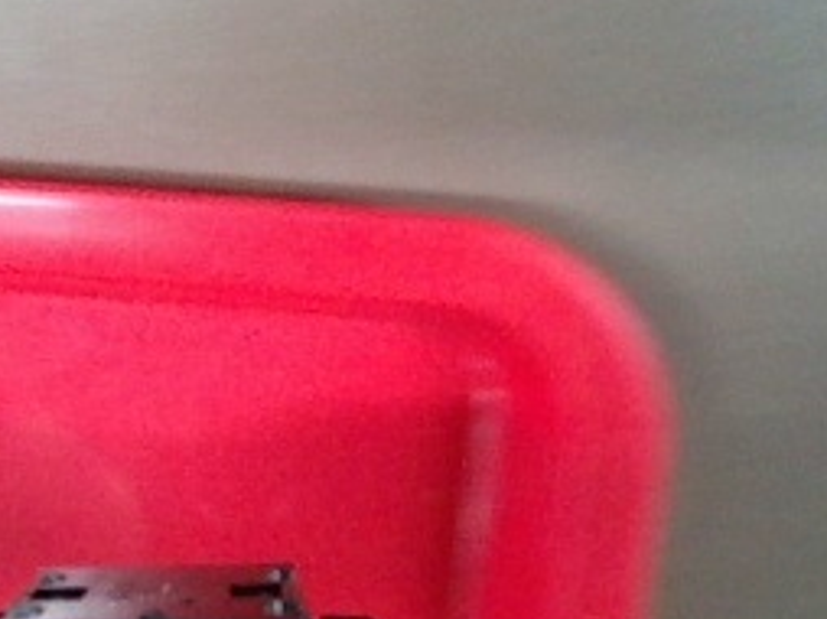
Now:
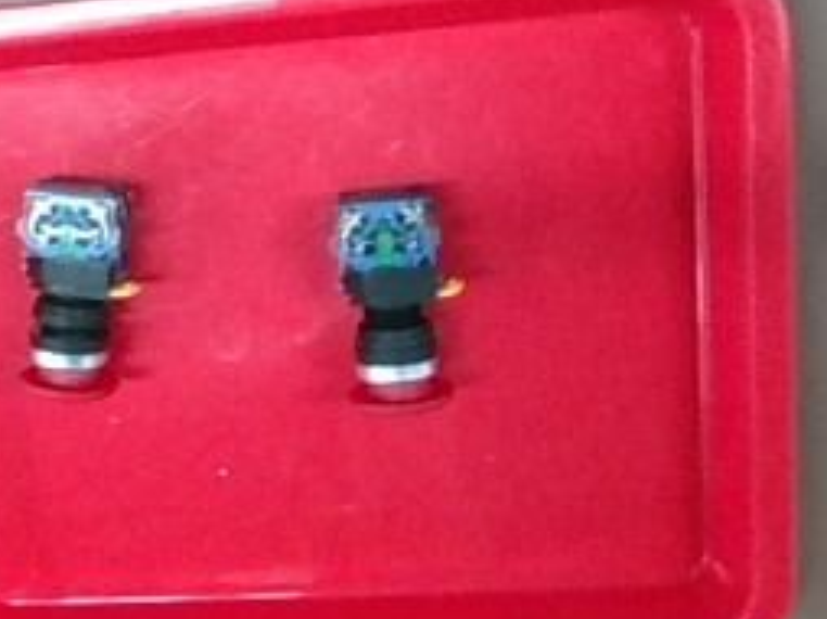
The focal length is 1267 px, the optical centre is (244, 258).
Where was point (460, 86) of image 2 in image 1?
[52, 403]
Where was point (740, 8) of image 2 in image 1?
[574, 378]
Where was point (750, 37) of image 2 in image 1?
[594, 444]
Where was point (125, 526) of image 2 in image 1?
out of view
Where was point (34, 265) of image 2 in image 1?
out of view
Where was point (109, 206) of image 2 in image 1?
out of view
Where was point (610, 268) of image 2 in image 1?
out of view
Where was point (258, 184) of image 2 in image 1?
out of view
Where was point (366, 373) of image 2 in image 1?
out of view
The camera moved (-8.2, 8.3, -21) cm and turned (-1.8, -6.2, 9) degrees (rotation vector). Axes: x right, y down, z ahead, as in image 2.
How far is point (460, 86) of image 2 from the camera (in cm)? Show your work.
Same point in image 1: (52, 403)
Lens distortion: small
With the camera's turn undone = (52, 403) rotated by (1.8, 6.2, -9) degrees = (212, 379)
Parallax in y = 379 - 86 = 293 px
Pixels from centre = 379 - 258 = 121 px
Depth = (focal length * move down - pixels from centre * move ahead) / parallax = (1267 * 8.3 - 121 * (-21)) / 293 = (10516.1 - (-2541)) / 293 = 13057.1 / 293 = 44.6 cm
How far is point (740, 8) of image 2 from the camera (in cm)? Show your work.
Same point in image 1: (574, 378)
Lens distortion: small
With the camera's turn undone = (574, 378) rotated by (1.8, 6.2, -9) degrees = (736, 276)
Parallax in y = 276 - 8 = 268 px
Pixels from centre = 276 - 258 = 18 px
Depth = (focal length * move down - pixels from centre * move ahead) / parallax = (1267 * 8.3 - 18 * (-21)) / 268 = (10516.1 - (-378)) / 268 = 10894.1 / 268 = 40.6 cm
